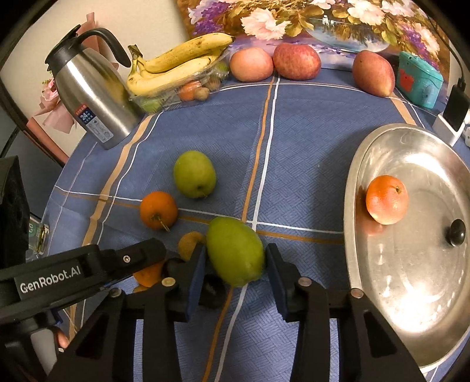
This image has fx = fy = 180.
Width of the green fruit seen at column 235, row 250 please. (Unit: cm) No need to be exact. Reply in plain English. To grasp the green fruit seen at column 235, row 250, the gripper must open about 4 cm.
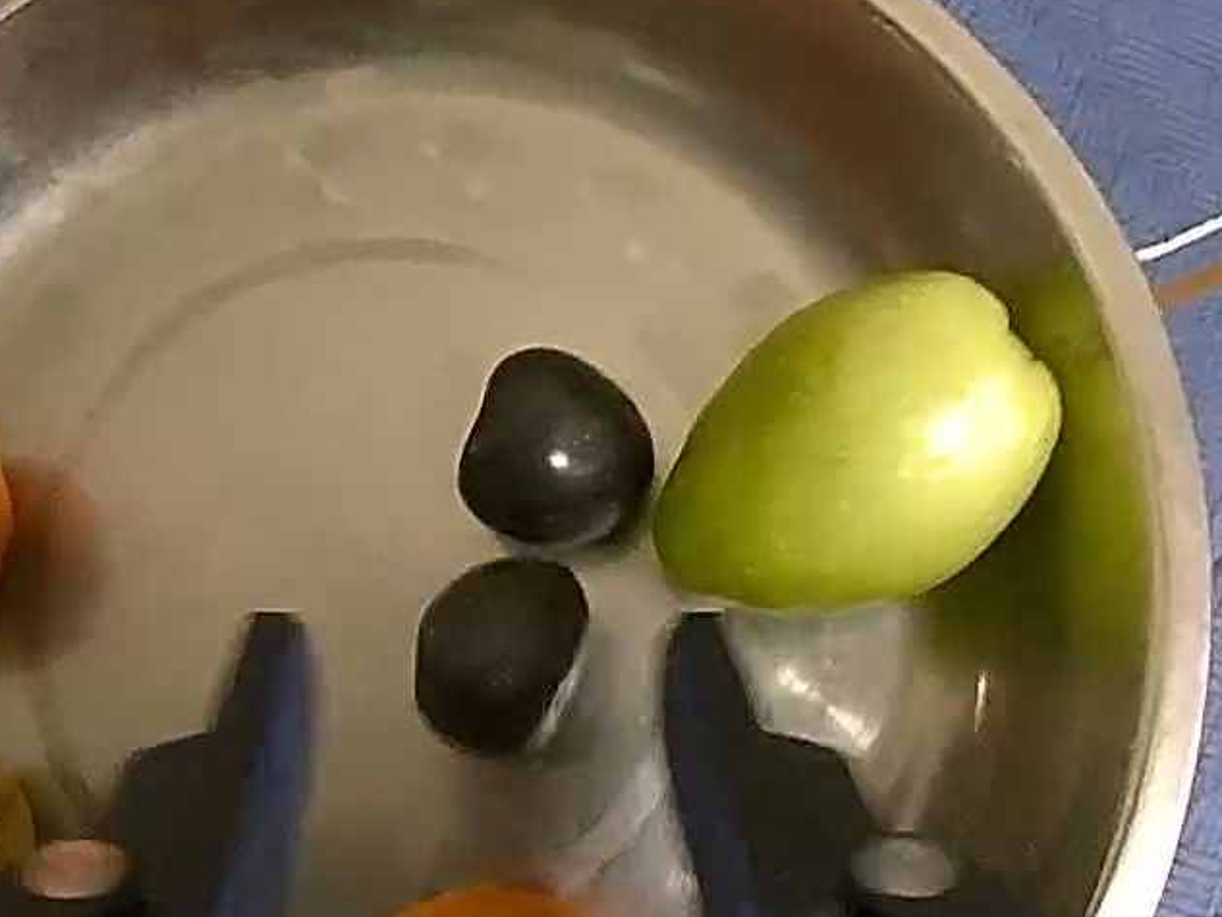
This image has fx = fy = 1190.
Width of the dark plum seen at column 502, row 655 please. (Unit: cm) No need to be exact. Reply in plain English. To grasp the dark plum seen at column 502, row 655, the gripper must open about 2 cm.
